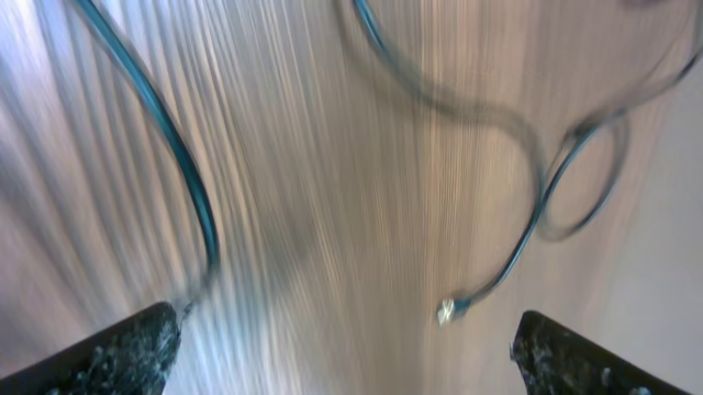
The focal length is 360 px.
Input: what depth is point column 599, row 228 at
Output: The camera is 45.9 centimeters from point column 599, row 228.
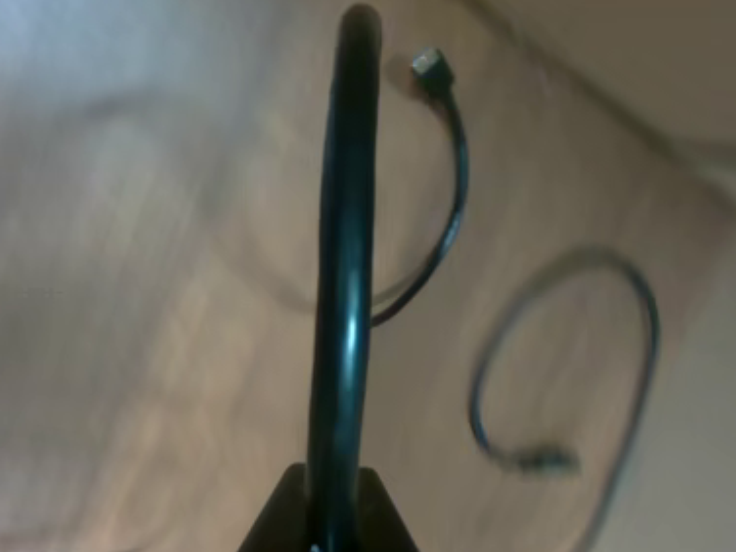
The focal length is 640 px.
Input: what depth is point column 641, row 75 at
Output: The camera is 33.8 centimeters from point column 641, row 75.
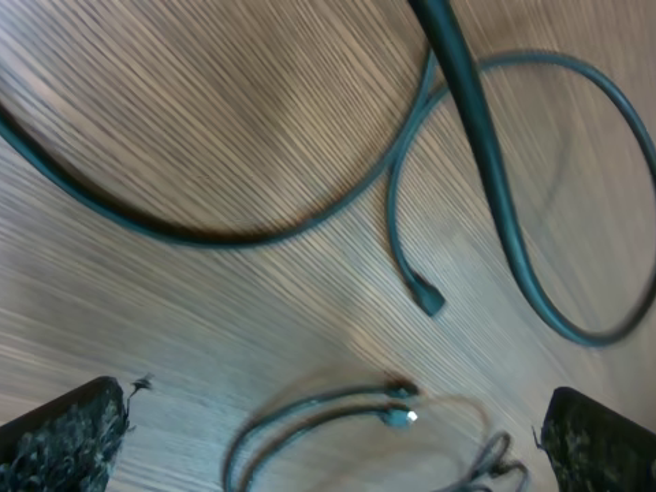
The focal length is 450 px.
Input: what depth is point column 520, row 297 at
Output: The camera is 33.2 centimeters from point column 520, row 297.
